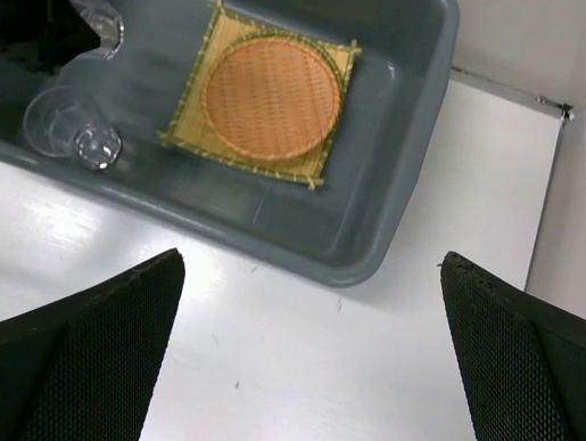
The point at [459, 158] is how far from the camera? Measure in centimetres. Approximately 61.4 centimetres
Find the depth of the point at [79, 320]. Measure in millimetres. Approximately 93 millimetres
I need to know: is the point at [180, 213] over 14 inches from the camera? Yes
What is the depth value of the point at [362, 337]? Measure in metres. Approximately 0.571 metres
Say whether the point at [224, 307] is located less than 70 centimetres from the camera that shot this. Yes
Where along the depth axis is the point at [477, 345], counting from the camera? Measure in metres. Approximately 0.109 metres
